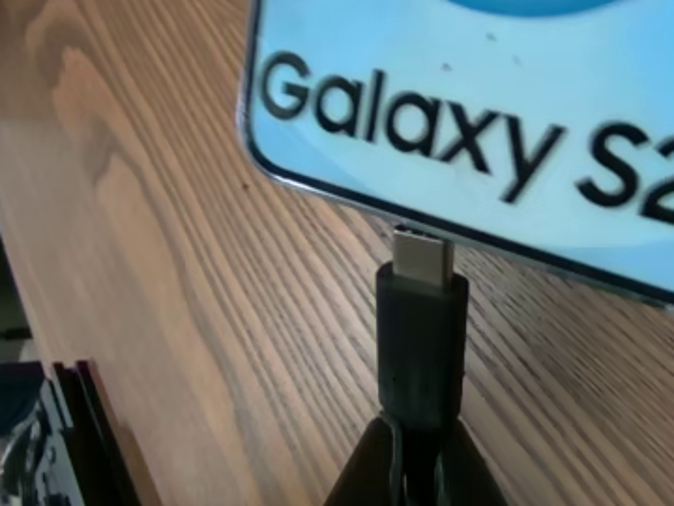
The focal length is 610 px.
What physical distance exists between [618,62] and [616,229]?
0.056 feet

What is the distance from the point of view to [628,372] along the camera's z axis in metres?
0.149

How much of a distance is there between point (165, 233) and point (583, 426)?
0.242m

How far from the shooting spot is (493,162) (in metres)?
0.066

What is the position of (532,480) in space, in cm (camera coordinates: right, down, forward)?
(5.6, 6.5, 16.9)

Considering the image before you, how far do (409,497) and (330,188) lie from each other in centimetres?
4.7

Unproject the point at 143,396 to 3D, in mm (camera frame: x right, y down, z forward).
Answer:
(-102, 77, 347)

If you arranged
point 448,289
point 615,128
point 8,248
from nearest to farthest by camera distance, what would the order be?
point 615,128
point 448,289
point 8,248

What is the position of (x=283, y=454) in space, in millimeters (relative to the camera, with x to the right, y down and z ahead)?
(-20, 81, 255)

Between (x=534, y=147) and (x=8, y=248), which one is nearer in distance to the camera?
(x=534, y=147)

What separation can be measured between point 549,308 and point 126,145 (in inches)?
11.39

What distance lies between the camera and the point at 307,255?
0.812 feet

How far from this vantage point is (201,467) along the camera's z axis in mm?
301

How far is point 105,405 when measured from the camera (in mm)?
383

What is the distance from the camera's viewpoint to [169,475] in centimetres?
32.3

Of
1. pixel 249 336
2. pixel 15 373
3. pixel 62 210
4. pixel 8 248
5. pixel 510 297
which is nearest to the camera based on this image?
pixel 510 297

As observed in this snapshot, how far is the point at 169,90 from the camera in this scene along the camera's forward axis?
339 millimetres

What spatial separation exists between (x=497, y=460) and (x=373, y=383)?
0.054m

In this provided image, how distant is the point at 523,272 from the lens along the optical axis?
173 millimetres

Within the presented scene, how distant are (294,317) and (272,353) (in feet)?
0.069

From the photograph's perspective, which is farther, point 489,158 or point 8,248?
point 8,248

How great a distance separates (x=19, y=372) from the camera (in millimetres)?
2134

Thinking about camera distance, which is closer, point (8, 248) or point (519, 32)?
point (519, 32)
